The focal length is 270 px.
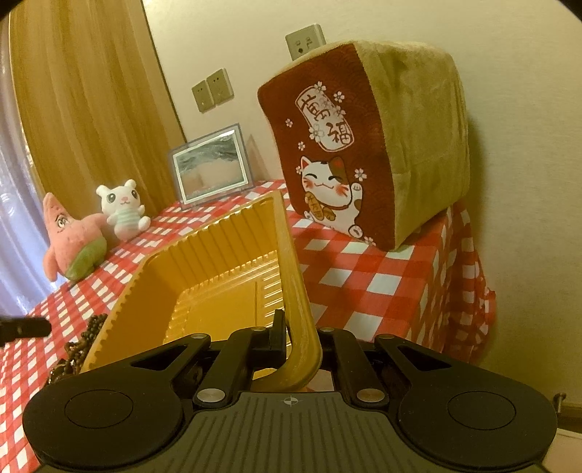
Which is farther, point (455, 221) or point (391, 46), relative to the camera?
point (455, 221)

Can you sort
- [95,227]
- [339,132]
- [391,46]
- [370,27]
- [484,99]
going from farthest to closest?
[95,227] > [370,27] > [484,99] > [339,132] > [391,46]

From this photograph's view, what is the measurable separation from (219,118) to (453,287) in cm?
72.9

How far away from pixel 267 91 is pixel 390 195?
23.3 centimetres

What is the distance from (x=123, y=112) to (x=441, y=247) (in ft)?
2.943

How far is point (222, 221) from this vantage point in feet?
0.986

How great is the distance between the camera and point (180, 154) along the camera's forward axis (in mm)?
659

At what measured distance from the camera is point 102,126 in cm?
60.9

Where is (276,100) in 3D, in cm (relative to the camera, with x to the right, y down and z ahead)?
(-2.0, -21.0, 33.9)

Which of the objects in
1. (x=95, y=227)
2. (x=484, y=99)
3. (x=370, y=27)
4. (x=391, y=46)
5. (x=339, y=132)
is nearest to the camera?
(x=391, y=46)

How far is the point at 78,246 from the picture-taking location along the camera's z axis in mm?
518

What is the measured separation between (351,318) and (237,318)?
10.0 cm

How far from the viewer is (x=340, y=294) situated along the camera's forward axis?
10.32 inches

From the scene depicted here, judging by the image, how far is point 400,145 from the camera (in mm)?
224

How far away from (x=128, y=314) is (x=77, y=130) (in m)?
0.704

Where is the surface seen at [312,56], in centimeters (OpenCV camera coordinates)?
(2.3, -20.5, 23.3)

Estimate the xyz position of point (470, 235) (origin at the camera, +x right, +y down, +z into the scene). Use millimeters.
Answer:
(325, -28, 412)

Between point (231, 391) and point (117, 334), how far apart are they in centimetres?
19.4

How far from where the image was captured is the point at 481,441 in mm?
33

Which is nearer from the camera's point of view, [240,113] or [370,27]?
[370,27]

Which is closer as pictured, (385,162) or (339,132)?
(385,162)

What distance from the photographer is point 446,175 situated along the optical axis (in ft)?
0.913

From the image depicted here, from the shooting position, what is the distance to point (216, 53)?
56.2 centimetres
